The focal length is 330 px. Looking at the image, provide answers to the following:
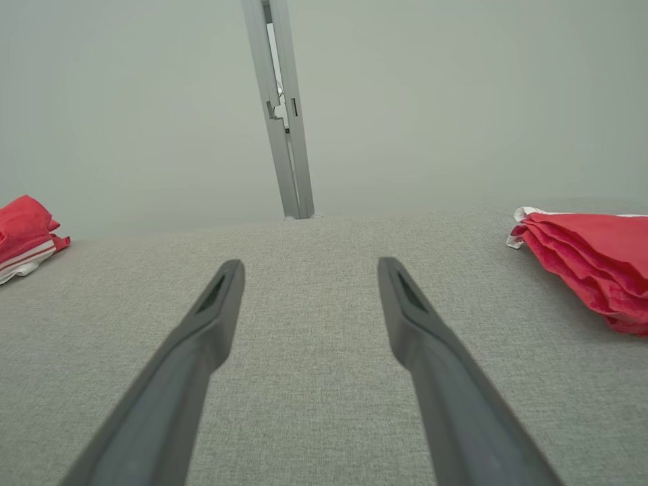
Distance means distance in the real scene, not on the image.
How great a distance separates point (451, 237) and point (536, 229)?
87 mm

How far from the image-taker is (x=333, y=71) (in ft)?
2.110

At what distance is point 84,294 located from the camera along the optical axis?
357mm

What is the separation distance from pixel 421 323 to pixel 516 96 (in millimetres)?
726

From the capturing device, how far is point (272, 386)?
0.236 meters

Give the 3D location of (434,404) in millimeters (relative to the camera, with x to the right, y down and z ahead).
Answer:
(22, 33, 70)

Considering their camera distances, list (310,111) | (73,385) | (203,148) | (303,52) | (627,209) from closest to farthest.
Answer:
(73,385) → (627,209) → (303,52) → (310,111) → (203,148)

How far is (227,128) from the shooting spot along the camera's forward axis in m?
0.710

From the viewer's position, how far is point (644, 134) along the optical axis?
67.0 cm

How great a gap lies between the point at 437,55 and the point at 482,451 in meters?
0.704

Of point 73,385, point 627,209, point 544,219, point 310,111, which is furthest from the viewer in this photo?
point 310,111

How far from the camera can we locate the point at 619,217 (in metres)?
0.334

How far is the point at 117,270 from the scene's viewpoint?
401 mm

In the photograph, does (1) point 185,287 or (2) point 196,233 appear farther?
(2) point 196,233

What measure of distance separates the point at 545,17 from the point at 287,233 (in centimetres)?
59.1

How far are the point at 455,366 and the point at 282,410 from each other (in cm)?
18.0

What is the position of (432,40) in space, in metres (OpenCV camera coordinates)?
(0.196, -0.367, 0.610)

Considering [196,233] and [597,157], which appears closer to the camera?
[196,233]

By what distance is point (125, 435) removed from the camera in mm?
53

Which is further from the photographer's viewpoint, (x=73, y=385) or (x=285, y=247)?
(x=285, y=247)

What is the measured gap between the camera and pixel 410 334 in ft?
0.277

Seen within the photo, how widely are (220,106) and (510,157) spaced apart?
61.4 centimetres

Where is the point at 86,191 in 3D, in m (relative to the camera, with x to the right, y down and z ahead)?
(-0.617, -0.134, 0.808)
